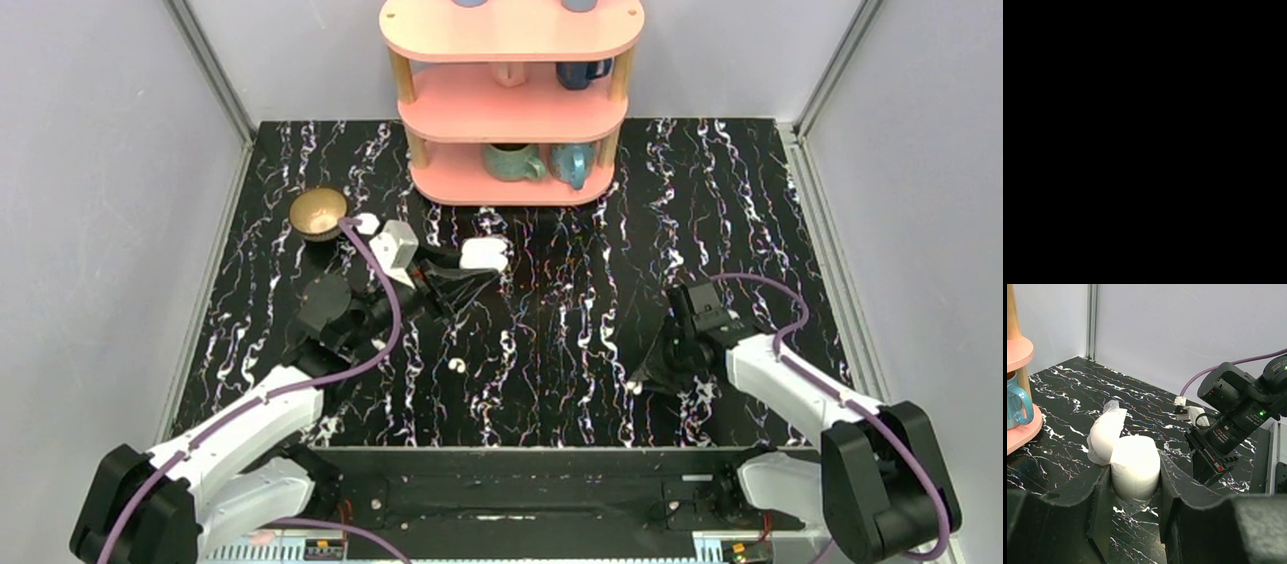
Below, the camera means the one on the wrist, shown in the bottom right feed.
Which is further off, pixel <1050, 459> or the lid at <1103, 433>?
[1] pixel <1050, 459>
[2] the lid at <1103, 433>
[1] pixel <1050, 459>
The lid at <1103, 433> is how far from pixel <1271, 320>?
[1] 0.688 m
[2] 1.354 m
[1] 0.688 m
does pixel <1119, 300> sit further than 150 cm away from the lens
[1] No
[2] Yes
[1] No
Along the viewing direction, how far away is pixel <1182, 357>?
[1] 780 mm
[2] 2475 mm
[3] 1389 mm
[1] 780 mm
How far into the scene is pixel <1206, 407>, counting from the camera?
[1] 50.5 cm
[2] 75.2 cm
[2] 75.2 cm
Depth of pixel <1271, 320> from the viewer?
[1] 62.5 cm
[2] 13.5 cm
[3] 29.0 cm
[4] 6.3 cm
[1] 62.5 cm
